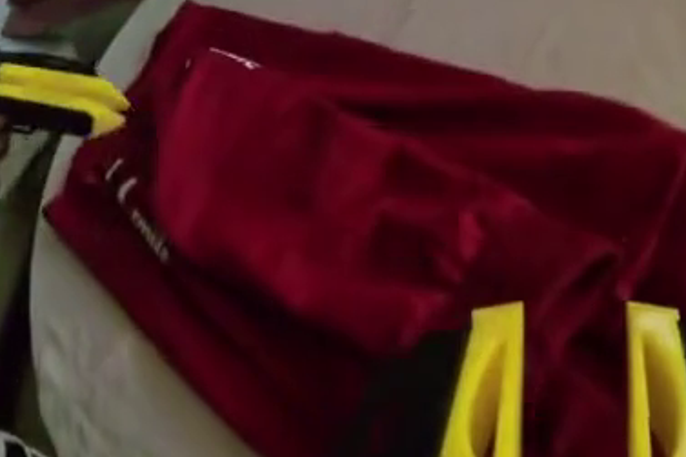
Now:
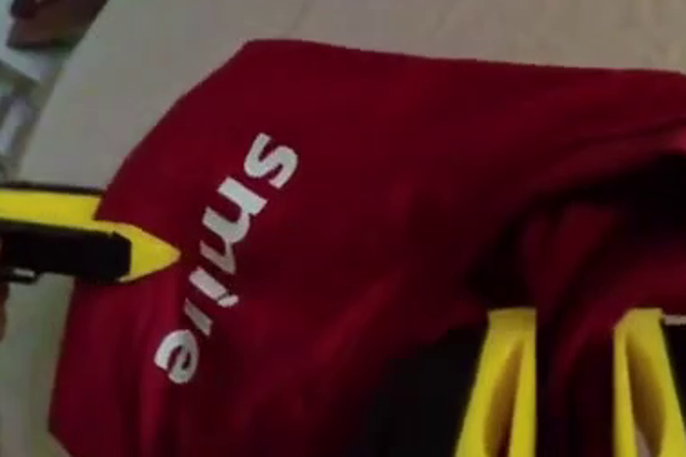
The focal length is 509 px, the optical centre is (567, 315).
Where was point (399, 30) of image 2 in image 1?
[498, 43]
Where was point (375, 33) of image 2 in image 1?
[475, 44]
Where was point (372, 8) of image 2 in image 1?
[468, 22]
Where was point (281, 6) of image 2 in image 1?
[371, 12]
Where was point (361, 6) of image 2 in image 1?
[456, 20]
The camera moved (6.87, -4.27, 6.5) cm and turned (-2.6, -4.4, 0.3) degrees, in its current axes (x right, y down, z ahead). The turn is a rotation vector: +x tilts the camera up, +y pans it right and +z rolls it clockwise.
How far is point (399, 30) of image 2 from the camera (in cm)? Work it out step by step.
Match in image 1: (498, 43)
Lens distortion: too large to triangulate
Depth ~ 24.8 cm
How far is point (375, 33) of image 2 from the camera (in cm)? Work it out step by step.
Match in image 1: (475, 44)
Lens distortion: too large to triangulate
Depth ~ 25.2 cm
